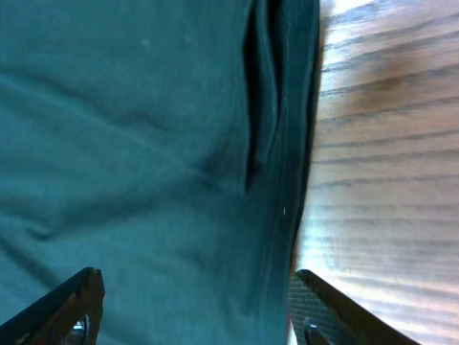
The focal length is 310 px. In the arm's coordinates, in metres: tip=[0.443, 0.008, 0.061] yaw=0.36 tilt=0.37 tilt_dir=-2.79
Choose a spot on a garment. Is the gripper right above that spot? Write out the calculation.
Garment: at (103, 123)
Spot straight below the gripper: (245, 188)
Gap right in the picture ~ -0.082 m
Gap up in the picture ~ 0.023 m
Picture right, in the arm's axes = (cos(yaw), sin(yaw)) = (cos(0.36), sin(0.36)) = (0.936, 0.352)
Picture up, in the arm's axes = (-sin(yaw), cos(yaw)) = (-0.352, 0.936)
Move = gap right * picture right + gap up * picture up = -0.082 * (0.936, 0.352) + 0.023 * (-0.352, 0.936) = (-0.085, -0.007) m
Target = tip + move = (0.443, 0.008) + (-0.085, -0.007) = (0.358, 0.001) m
Length of the move = sqrt((-0.085)**2 + (-0.007)**2) = 0.085 m
Lined up (within 0.02 m)? 0.085 >= 0.02, so no
